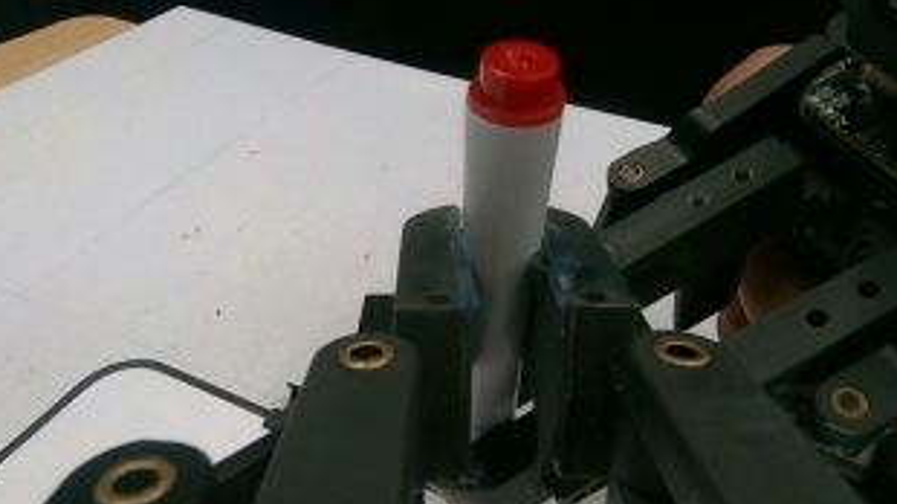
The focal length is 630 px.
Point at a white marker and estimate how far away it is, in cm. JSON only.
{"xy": [519, 94], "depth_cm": 7.9}
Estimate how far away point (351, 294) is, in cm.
26.4
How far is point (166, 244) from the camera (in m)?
0.278
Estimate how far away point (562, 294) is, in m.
0.086
